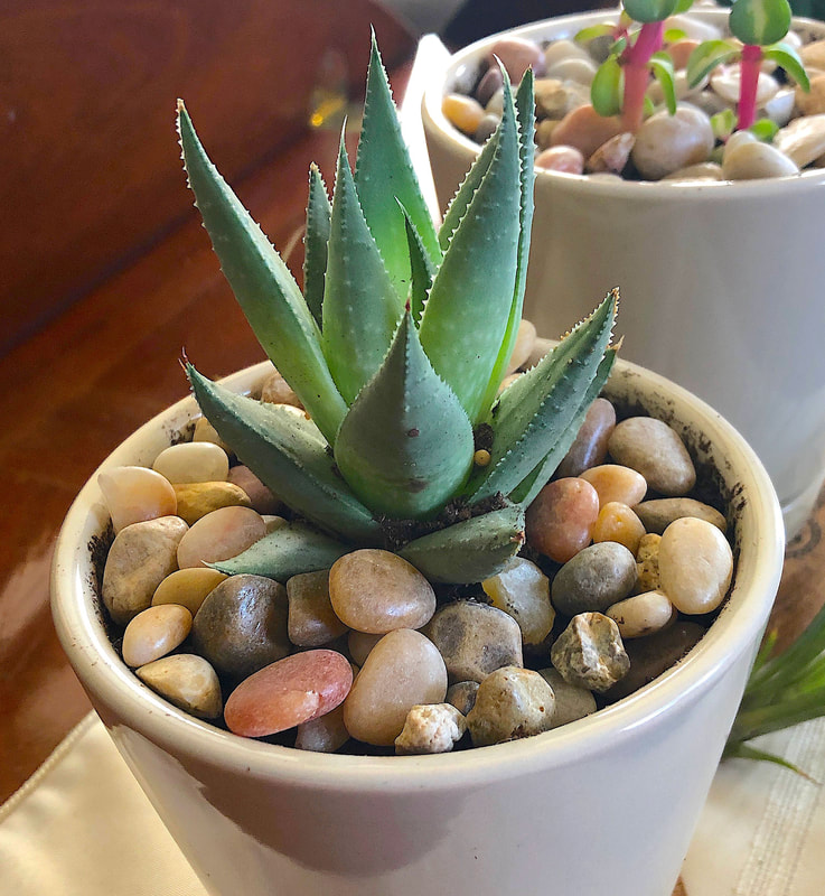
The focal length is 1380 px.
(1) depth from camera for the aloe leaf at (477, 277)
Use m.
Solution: 0.238
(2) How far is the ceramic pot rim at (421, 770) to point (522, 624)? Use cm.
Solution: 5.2
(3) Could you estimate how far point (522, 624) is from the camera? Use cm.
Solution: 26.4
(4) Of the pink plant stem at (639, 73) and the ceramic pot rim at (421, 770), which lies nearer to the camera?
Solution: ceramic pot rim
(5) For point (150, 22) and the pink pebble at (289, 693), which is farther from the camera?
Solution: point (150, 22)
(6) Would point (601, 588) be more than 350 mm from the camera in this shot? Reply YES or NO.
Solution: NO
